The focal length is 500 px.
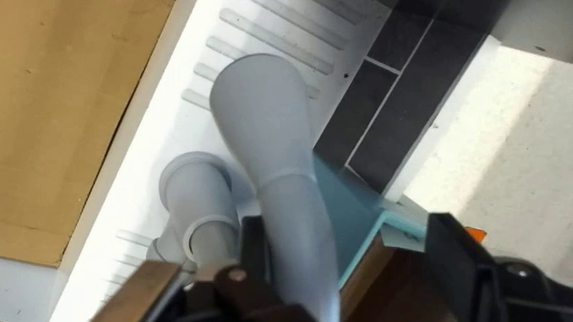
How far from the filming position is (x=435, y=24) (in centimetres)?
29.0

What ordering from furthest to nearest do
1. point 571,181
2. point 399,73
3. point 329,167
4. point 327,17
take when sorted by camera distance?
1. point 571,181
2. point 327,17
3. point 399,73
4. point 329,167

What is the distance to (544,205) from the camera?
1.28 meters

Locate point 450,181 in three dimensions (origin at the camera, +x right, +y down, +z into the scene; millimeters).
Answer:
(379, 48, 1175)

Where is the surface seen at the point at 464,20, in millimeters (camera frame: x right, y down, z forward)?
(85, -68, 248)

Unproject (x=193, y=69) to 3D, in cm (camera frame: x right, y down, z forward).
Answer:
(-5.9, -5.8, 31.9)

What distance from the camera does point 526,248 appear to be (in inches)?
52.44

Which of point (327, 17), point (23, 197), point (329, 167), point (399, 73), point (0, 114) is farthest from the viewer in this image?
point (23, 197)

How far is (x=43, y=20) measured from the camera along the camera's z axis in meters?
0.37

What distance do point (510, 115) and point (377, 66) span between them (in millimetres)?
932

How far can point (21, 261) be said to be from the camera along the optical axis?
0.43m

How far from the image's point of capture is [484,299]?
5.20 inches

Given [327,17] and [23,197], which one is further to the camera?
[23,197]

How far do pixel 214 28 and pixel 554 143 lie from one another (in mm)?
1125

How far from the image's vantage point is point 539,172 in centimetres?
123.6

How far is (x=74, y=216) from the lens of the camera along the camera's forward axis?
0.43m

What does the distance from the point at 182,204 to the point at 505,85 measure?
0.99 m

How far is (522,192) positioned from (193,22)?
1.15m

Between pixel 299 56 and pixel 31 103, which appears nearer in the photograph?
pixel 299 56

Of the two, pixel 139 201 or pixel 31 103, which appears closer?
pixel 139 201

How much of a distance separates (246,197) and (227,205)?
0.06 meters

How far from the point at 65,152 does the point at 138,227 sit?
0.11 m

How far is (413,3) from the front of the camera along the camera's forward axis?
0.909 ft
